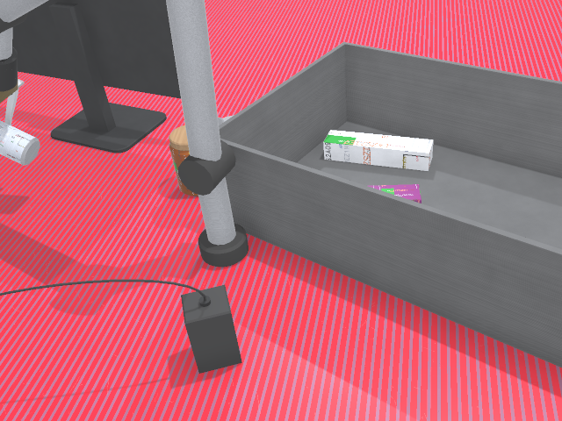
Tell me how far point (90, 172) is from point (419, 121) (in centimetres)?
65.1

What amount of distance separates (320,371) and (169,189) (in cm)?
50.2

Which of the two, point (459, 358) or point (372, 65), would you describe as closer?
point (459, 358)

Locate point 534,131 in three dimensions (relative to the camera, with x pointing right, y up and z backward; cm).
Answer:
(42.6, 13.4, -99.8)

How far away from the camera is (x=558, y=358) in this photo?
713 mm

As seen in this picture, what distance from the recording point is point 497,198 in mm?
984

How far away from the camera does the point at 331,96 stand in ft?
3.80

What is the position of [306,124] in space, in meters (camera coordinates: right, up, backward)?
(0.049, 0.161, -1.118)

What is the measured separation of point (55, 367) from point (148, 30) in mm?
625

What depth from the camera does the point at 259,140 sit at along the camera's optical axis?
3.325ft

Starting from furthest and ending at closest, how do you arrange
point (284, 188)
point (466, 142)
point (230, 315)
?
point (466, 142) > point (284, 188) > point (230, 315)

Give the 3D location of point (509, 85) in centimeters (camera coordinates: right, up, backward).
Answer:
(37.8, 20.7, -98.1)

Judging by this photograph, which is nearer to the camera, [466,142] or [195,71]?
[195,71]

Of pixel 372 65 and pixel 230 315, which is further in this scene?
pixel 372 65

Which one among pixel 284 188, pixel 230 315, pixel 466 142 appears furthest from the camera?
pixel 466 142

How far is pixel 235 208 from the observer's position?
37.80 inches

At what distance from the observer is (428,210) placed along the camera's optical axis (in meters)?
0.71

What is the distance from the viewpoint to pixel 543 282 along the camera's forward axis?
66.6 centimetres

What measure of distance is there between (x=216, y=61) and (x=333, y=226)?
0.87 m

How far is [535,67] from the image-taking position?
4.434 feet

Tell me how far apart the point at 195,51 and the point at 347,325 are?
408 mm

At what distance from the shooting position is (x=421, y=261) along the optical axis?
0.77 m

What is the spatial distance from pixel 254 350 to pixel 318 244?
0.19m
